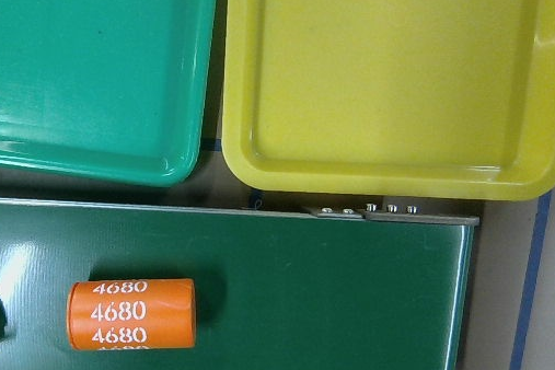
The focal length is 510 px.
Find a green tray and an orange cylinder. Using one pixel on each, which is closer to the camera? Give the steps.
Green tray: pixel (74, 74), depth: about 39.7 cm
Orange cylinder: pixel (111, 313), depth: about 32.8 cm
Compare the depths: 32.8 < 39.7
Answer: orange cylinder
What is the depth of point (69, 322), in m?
0.329
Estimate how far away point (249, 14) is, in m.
0.370
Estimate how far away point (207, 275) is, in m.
0.358
